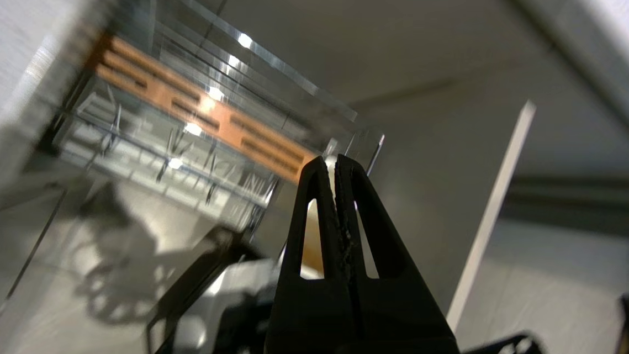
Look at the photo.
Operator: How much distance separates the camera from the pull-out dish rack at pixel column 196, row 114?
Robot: 0.450 metres
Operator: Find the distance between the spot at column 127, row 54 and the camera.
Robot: 0.424 metres
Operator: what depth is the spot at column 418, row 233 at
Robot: 0.421 metres
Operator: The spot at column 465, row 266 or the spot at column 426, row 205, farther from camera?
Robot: The spot at column 426, row 205
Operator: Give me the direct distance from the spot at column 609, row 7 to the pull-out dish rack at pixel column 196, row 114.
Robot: 0.427 metres
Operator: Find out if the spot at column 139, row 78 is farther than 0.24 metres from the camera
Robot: Yes
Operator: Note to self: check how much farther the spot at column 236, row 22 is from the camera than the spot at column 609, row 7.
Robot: 0.267 metres
